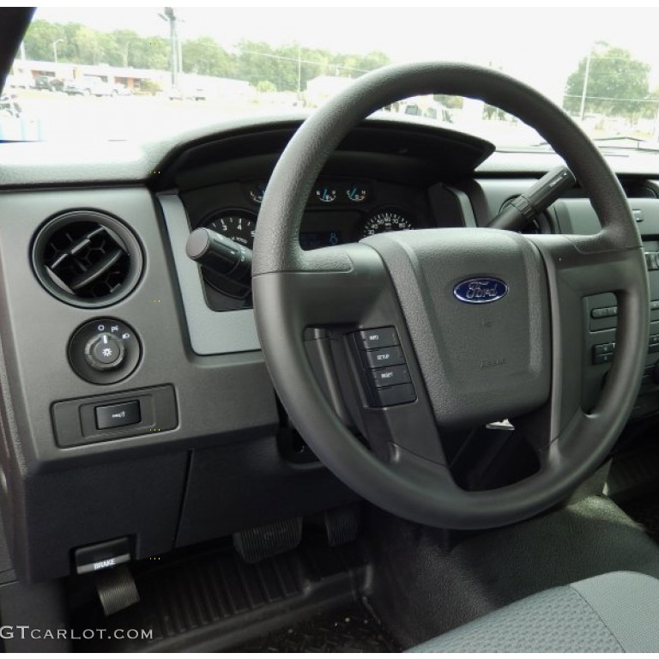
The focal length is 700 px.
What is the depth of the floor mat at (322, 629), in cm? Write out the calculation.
Endpoints: (226, 650), (397, 649)
Actual size ~ 37.3 cm
Apparent size = sqrt((397 - 226)**2 + (650 - 649)**2) = 171 px
Depth = focal length * actual size / apparent size = 700 * 37.3 / 171 = 152.7 cm
